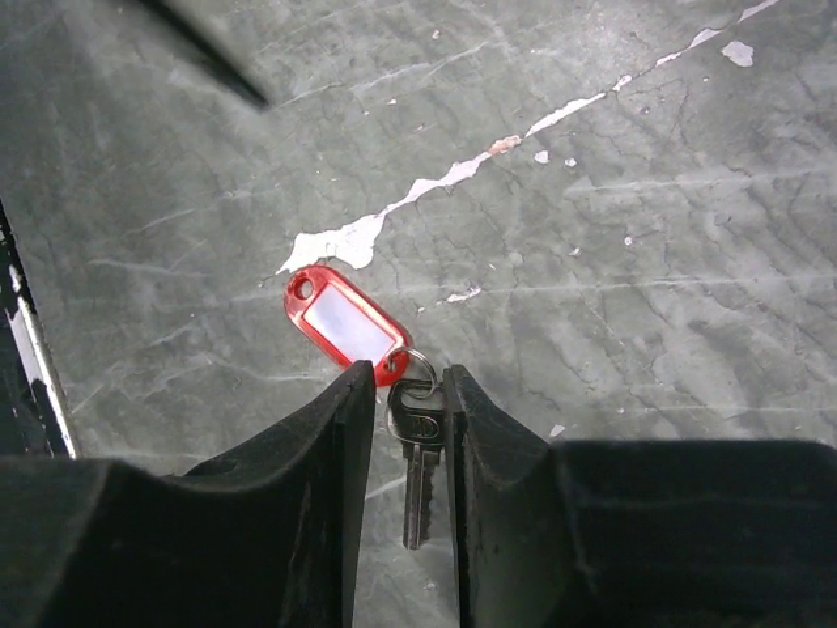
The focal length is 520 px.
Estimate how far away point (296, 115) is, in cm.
17.5
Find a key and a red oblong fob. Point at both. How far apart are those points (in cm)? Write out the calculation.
Key: at (416, 425), depth: about 15.9 cm
Red oblong fob: at (327, 306), depth: about 16.6 cm
Gap in the image plane: about 4.7 cm
Depth gap = 16.6 - 15.9 = 0.7 cm
Straight-line distance = sqrt(gap in the image plane^2 + depth gap^2) = sqrt(4.7^2 + 0.7^2) = 4.8 cm
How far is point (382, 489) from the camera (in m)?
0.161
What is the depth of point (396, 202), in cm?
16.5
